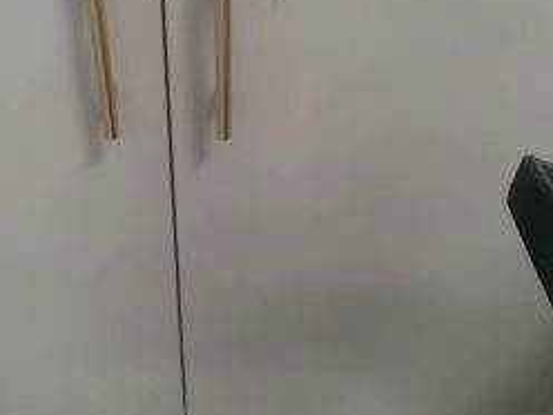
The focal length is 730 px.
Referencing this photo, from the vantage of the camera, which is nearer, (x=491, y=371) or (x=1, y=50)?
(x=1, y=50)

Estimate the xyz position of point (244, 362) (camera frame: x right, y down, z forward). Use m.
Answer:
(-0.033, 0.152, 0.719)

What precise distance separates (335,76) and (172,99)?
10.9 cm

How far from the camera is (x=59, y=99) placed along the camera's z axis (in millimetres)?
482

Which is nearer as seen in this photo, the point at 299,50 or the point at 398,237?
the point at 299,50

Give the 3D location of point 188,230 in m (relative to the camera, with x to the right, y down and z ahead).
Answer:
(-0.071, 0.018, 0.575)

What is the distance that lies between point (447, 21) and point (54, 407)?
0.57 metres

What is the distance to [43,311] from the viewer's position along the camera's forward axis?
641mm

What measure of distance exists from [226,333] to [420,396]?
23.1 centimetres

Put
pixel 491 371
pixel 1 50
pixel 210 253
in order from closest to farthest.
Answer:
1. pixel 1 50
2. pixel 210 253
3. pixel 491 371

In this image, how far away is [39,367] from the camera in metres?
0.71

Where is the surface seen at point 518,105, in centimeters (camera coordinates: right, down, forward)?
(16.4, -7.0, 52.1)

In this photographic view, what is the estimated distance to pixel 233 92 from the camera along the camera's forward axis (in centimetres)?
49.2

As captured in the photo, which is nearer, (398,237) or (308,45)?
(308,45)

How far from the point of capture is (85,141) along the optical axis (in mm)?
507

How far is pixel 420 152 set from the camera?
1.774ft

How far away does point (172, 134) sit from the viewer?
0.51 meters

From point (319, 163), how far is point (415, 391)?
1.111ft

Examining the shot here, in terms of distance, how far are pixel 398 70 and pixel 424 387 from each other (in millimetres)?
395

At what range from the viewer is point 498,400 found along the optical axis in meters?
0.79

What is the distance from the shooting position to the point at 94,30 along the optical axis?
0.44 meters

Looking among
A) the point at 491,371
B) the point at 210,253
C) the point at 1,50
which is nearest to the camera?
the point at 1,50

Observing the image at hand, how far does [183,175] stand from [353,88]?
13.6 cm
